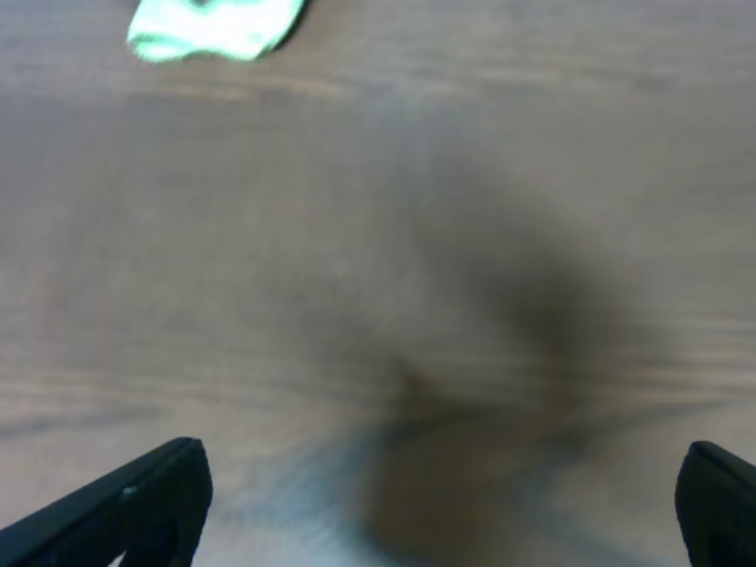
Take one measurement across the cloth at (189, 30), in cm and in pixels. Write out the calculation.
Actual size ≈ 8.9 cm
Edge pixels: (129, 30), (289, 30)
Size in the image = 289 - 129 = 160 px
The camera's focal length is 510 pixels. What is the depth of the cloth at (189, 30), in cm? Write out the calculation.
Depth = focal length * actual size / size in the image = 510 * 8.9 / 160 = 28.4 cm
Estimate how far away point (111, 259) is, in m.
0.250
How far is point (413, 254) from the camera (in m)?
0.250
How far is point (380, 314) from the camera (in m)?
0.236
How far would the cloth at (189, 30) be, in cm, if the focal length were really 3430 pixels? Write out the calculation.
Depth = focal length * actual size / size in the image = 3430 * 8.9 / 160 = 190.8 cm
